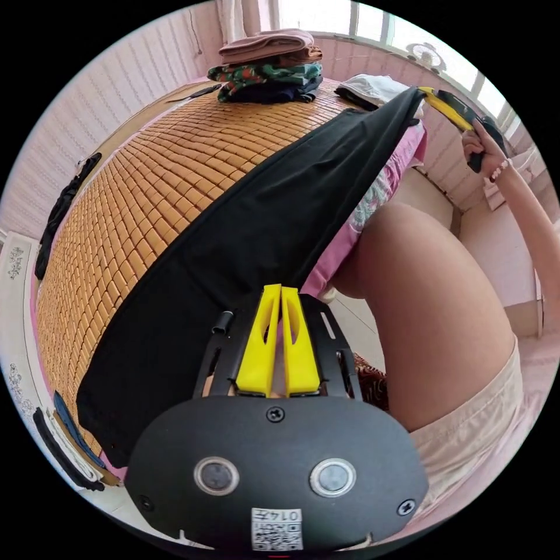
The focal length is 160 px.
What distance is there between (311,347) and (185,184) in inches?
14.31

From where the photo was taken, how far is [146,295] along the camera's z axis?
0.20m

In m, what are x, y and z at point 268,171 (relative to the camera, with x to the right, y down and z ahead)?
(-0.026, -0.196, 0.245)

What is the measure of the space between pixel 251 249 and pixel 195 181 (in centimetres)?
20.8

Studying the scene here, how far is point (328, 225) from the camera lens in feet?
0.75

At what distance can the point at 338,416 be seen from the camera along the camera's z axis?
0.04 meters

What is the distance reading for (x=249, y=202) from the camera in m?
0.23

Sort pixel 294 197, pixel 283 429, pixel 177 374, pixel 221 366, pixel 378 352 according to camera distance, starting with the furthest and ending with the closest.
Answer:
pixel 378 352
pixel 294 197
pixel 177 374
pixel 221 366
pixel 283 429

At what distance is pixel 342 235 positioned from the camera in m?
0.25

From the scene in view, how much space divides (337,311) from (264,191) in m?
0.67

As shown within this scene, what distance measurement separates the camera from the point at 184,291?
20.4 cm

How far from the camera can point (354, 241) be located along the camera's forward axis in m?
0.27

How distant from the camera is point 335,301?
2.562ft

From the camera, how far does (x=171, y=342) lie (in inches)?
7.46

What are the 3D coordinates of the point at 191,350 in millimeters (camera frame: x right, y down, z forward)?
(-121, 87, 189)

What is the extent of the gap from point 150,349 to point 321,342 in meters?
0.25

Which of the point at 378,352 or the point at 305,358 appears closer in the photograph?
the point at 305,358

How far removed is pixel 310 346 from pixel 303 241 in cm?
17.1

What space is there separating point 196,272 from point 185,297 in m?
0.04

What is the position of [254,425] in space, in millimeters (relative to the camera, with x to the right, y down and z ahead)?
(-9, 45, 42)

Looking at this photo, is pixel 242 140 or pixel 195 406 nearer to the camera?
pixel 195 406

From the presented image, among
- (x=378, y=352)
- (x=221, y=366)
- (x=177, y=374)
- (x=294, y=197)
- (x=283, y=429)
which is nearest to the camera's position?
(x=283, y=429)

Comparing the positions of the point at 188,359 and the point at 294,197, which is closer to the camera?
the point at 188,359
